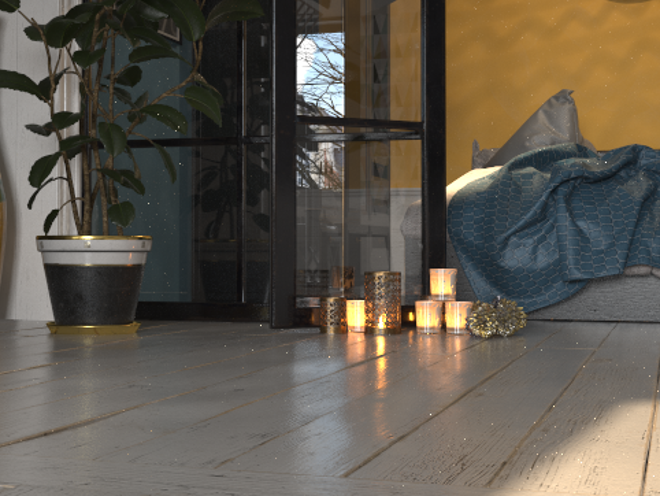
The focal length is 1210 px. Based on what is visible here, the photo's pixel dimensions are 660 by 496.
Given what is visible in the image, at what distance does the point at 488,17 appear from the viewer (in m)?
6.67

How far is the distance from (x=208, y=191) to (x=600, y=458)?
2885 mm

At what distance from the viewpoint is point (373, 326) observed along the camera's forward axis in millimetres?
3627

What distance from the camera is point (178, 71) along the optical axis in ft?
14.1

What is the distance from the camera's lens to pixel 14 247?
14.1ft

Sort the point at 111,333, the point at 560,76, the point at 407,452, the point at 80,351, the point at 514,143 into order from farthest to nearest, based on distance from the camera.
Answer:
the point at 560,76
the point at 514,143
the point at 111,333
the point at 80,351
the point at 407,452

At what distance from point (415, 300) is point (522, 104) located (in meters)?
2.90

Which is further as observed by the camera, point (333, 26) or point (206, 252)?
point (206, 252)

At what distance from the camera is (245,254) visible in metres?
4.23

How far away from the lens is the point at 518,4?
6.62 metres

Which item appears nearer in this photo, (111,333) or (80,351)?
(80,351)

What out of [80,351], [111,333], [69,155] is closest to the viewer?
[80,351]

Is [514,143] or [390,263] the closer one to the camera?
[390,263]

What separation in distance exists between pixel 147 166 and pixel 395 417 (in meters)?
2.64

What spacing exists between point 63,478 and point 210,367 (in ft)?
4.18

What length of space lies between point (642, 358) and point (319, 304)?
1.09 m

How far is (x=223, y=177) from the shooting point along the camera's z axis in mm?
4249

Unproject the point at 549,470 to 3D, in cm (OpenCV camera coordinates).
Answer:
(25, 26, 143)

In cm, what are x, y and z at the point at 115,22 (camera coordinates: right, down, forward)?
(-64, -67, 356)

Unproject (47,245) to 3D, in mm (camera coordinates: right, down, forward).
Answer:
(-842, -6, 3558)

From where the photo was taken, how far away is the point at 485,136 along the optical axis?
6.67 metres

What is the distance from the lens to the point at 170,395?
211cm

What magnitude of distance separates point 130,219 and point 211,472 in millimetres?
2295
